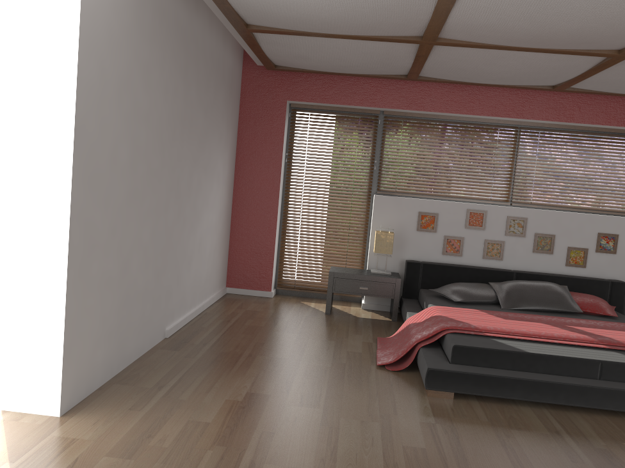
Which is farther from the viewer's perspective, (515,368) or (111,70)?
(515,368)

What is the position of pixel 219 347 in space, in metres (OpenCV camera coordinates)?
(-0.68, 0.83, 4.16)

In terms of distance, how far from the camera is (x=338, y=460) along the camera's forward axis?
2.60 meters

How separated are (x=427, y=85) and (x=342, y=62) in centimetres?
130

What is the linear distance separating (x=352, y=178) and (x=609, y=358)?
10.8ft

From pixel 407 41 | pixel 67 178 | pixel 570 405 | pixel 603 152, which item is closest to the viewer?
pixel 67 178

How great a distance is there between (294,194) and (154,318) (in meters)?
2.59

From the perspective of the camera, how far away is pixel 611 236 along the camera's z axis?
18.6 ft

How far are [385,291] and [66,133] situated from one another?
3.52m

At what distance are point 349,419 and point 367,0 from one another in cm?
238

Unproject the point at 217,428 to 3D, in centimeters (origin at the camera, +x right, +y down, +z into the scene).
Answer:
(-47, 97, 282)

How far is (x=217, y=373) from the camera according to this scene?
142 inches

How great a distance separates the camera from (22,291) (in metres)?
2.76

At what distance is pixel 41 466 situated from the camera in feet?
7.64

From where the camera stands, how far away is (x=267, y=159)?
19.8 ft

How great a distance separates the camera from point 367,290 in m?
5.50

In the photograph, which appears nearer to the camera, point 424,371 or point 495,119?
point 424,371

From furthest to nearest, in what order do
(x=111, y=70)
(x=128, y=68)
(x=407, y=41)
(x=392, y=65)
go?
(x=392, y=65) > (x=407, y=41) > (x=128, y=68) > (x=111, y=70)

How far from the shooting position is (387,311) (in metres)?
5.92

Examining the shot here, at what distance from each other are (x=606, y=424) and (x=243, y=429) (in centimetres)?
213

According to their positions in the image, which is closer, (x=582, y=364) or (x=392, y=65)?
(x=582, y=364)

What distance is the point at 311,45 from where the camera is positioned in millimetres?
4518

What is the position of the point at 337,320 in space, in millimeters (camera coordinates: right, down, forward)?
(238, 815, 5328)
